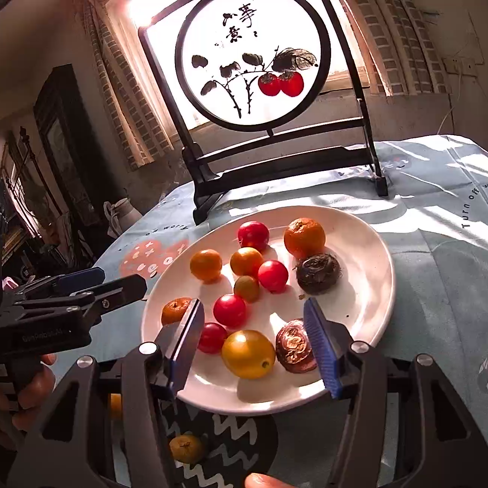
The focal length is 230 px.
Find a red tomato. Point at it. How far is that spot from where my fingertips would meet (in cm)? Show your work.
Where the fingertips would meet: at (257, 308), depth ≈ 12.9 cm
Red tomato: at (272, 275), depth ≈ 21.7 cm
Forward = object depth - fingertip depth = 21.7 - 12.9 = 8.8 cm
Right of the fingertips ≈ 1.5 cm
Down from the fingertips ≈ -0.7 cm
Straight-line distance = sqrt(forward^2 + right^2 + down^2) = sqrt(8.8^2 + 1.5^2 + (-0.7)^2) = 9.0 cm
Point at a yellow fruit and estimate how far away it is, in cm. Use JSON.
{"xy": [248, 353], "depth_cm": 14.3}
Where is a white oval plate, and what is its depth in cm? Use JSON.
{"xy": [378, 263], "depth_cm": 18.5}
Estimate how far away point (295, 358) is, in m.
0.144
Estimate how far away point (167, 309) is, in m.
0.206
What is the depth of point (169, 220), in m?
0.505
